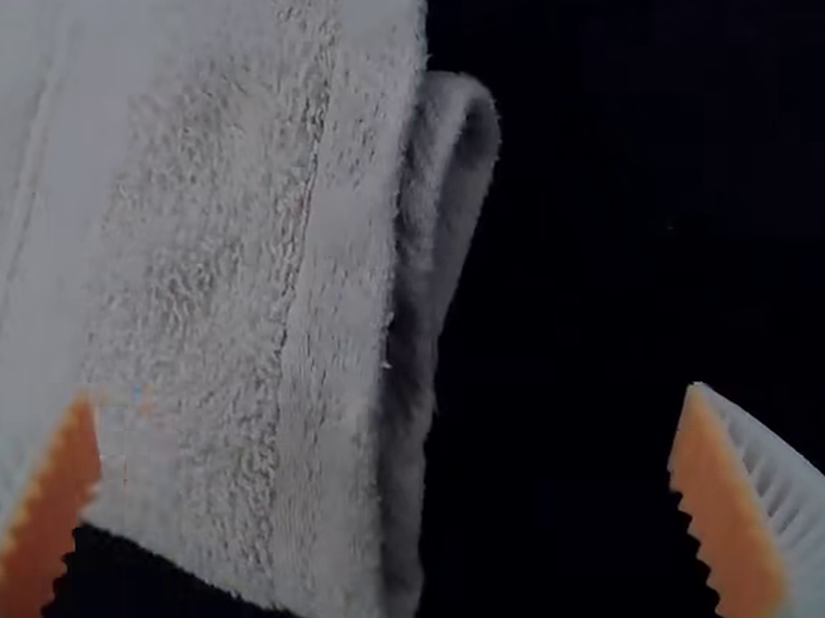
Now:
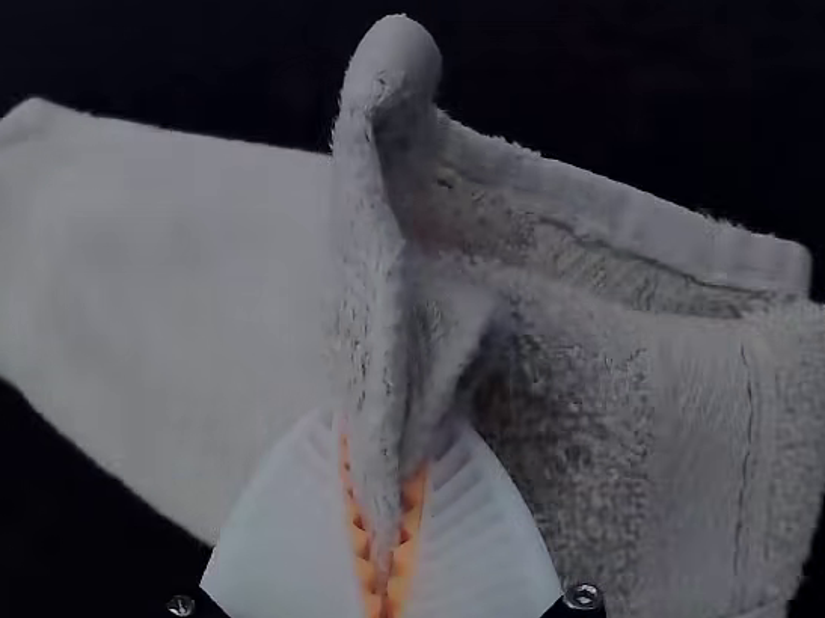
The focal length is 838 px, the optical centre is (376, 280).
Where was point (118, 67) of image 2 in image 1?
out of view
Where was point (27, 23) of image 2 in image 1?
out of view
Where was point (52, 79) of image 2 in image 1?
out of view
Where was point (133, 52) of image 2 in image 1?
out of view
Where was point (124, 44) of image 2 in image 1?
out of view
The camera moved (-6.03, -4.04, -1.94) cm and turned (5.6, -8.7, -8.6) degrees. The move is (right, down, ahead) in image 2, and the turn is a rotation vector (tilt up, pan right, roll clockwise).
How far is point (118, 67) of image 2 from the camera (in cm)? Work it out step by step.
Match in image 1: out of view, so can't triangulate
Depth: about 32.5 cm
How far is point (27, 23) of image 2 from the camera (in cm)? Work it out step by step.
Match in image 1: out of view, so can't triangulate
Depth: about 38.5 cm
